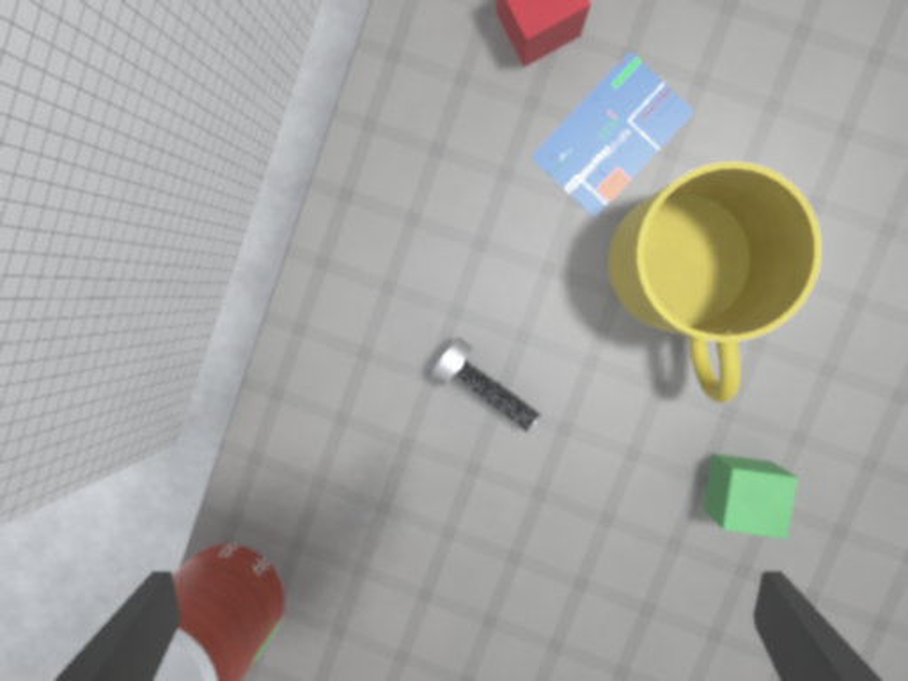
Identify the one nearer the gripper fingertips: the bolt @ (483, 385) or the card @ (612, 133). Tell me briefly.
The answer is the bolt.
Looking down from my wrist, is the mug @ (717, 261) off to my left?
no
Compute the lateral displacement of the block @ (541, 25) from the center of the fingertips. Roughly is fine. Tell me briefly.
From here, 42 mm right.
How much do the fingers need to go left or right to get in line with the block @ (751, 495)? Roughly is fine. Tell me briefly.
That's 165 mm right.
